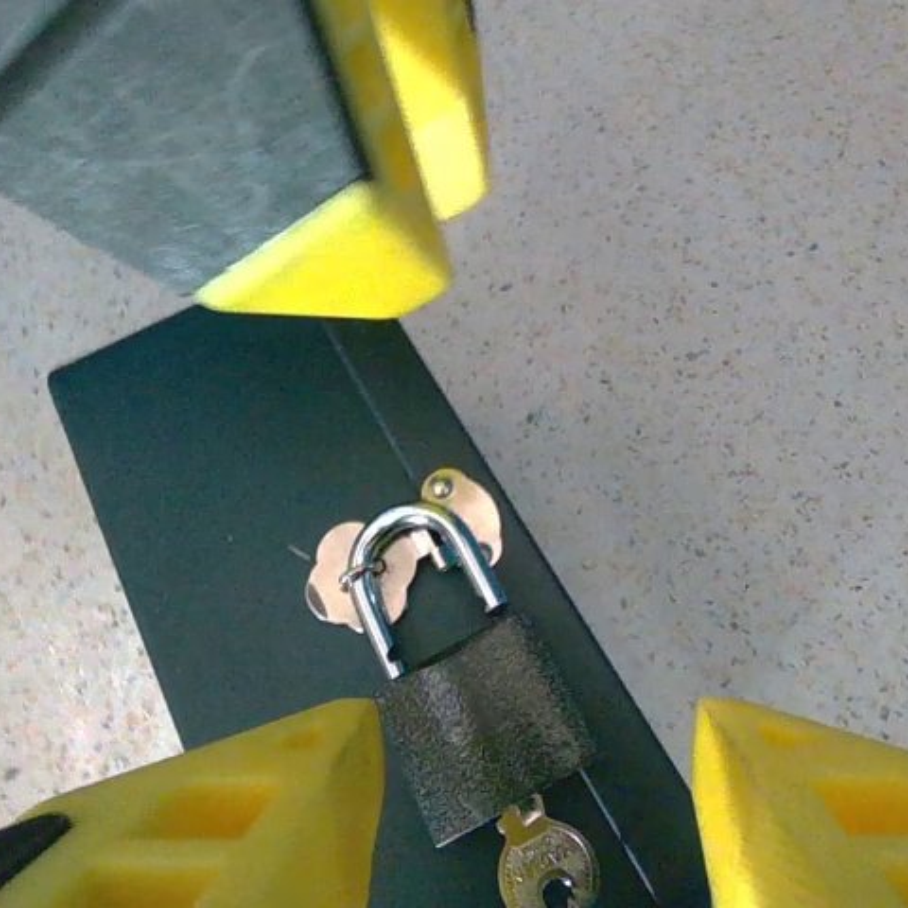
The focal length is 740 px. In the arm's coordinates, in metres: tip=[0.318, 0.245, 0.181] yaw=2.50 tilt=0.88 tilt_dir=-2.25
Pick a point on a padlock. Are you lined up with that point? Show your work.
Padlock: at (483, 721)
Spot straight below the gripper: (525, 750)
Gap right in the image: about -0.007 m
Gap up in the image: about 0.005 m
Image right, in the arm's axes = (cos(yaw), sin(yaw)) = (cos(2.50), sin(2.50)) = (-0.801, 0.598)
Image up, in the arm's axes = (-sin(yaw), cos(yaw)) = (-0.598, -0.801)
Move = gap right * image right + gap up * image up = -0.007 * (-0.801, 0.598) + 0.005 * (-0.598, -0.801) = (0.003, -0.008) m
Target = tip + move = (0.318, 0.245) + (0.003, -0.008) = (0.321, 0.237) m
Distance to move = sqrt(0.003^2 + (-0.008)^2) = 0.009 m
Lined up (within 0.02 m)? 0.009 < 0.02, so yes
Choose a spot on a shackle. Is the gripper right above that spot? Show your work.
Shackle: at (366, 591)
Spot straight below the gripper: (525, 750)
Gap right in the image: about -0.030 m
Gap up in the image: about 0.028 m
Image right, in the arm's axes = (cos(yaw), sin(yaw)) = (cos(2.50), sin(2.50)) = (-0.801, 0.598)
Image up, in the arm's axes = (-sin(yaw), cos(yaw)) = (-0.598, -0.801)
Move = gap right * image right + gap up * image up = -0.030 * (-0.801, 0.598) + 0.028 * (-0.598, -0.801) = (0.007, -0.040) m
Target = tip + move = (0.318, 0.245) + (0.007, -0.040) = (0.325, 0.205) m
Distance to move = sqrt(0.007^2 + (-0.040)^2) = 0.041 m
Lined up (within 0.02 m)? 0.041 >= 0.02, so no
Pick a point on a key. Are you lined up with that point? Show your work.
Key: at (547, 867)
Spot straight below the gripper: (525, 750)
Gap right in the image: about 0.004 m
Gap up in the image: about -0.018 m
Image right, in the arm's axes = (cos(yaw), sin(yaw)) = (cos(2.50), sin(2.50)) = (-0.801, 0.598)
Image up, in the arm's axes = (-sin(yaw), cos(yaw)) = (-0.598, -0.801)
Move = gap right * image right + gap up * image up = 0.004 * (-0.801, 0.598) + (-0.018) * (-0.598, -0.801) = (0.008, 0.017) m
Target = tip + move = (0.318, 0.245) + (0.008, 0.017) = (0.326, 0.262) m
Distance to move = sqrt(0.008^2 + 0.017^2) = 0.019 m
Lined up (within 0.02 m)? 0.019 < 0.02, so yes
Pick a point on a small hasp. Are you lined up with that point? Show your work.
Small hasp: at (456, 502)
Spot straight below the gripper: (525, 750)
Gap right in the image: about -0.013 m
Gap up in the image: about 0.046 m
Image right, in the arm's axes = (cos(yaw), sin(yaw)) = (cos(2.50), sin(2.50)) = (-0.801, 0.598)
Image up, in the arm's axes = (-sin(yaw), cos(yaw)) = (-0.598, -0.801)
Move = gap right * image right + gap up * image up = -0.013 * (-0.801, 0.598) + 0.046 * (-0.598, -0.801) = (-0.017, -0.045) m
Target = tip + move = (0.318, 0.245) + (-0.017, -0.045) = (0.301, 0.200) m
Distance to move = sqrt((-0.017)^2 + (-0.045)^2) = 0.048 m
Lined up (within 0.02 m)? 0.048 >= 0.02, so no
